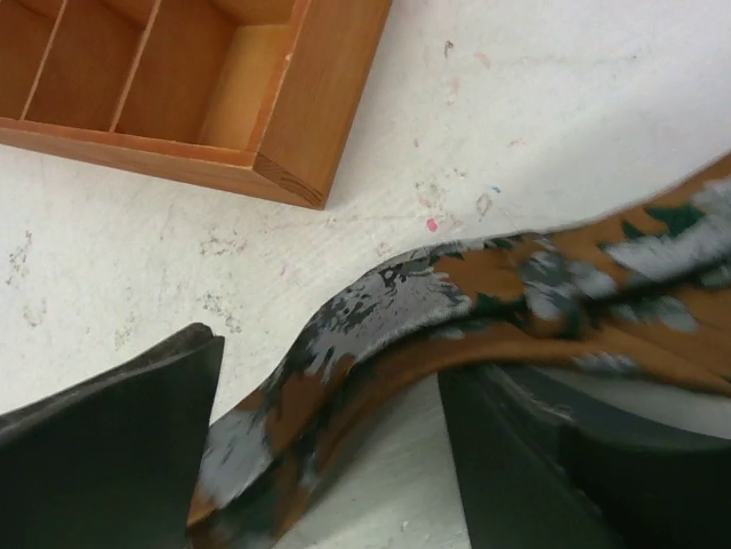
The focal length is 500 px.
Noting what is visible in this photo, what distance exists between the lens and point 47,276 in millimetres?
298

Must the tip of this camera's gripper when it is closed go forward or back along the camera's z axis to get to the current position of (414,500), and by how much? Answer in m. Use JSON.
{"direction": "forward", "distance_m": 0.023}

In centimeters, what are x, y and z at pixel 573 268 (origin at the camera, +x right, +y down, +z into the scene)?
(6.2, -0.2, 15.0)

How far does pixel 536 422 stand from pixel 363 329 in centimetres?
7.9

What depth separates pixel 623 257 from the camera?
148 mm

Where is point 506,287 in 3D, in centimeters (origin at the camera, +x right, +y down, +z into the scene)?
(4.1, 0.4, 14.8)

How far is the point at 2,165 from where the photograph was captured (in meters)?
0.352

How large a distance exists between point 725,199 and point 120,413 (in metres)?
0.161

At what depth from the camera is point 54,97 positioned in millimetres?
262

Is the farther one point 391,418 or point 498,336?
point 391,418

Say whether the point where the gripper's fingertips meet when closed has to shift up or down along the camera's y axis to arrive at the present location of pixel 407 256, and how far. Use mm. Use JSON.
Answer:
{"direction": "up", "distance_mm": 24}

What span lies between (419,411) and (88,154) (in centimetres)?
22.6

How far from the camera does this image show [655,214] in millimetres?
151

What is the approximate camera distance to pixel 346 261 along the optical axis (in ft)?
0.669

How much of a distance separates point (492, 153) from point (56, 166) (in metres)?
0.288

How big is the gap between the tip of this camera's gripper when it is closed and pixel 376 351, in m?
0.016

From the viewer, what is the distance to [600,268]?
0.148 m

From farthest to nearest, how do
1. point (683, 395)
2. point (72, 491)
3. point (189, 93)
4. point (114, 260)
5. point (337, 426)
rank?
point (114, 260), point (189, 93), point (337, 426), point (683, 395), point (72, 491)

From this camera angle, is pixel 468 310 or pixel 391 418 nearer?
pixel 468 310

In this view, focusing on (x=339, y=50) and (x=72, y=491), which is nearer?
(x=72, y=491)

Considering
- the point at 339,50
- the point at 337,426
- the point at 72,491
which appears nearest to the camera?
the point at 72,491

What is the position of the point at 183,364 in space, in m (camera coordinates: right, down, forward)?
(-0.041, 0.020, 0.110)

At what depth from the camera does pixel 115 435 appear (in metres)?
0.077

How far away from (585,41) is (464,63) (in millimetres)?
43

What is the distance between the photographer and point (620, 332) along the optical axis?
0.145m

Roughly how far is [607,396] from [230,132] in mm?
199

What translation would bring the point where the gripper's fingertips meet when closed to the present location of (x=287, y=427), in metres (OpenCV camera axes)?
(-0.013, 0.031, 0.009)
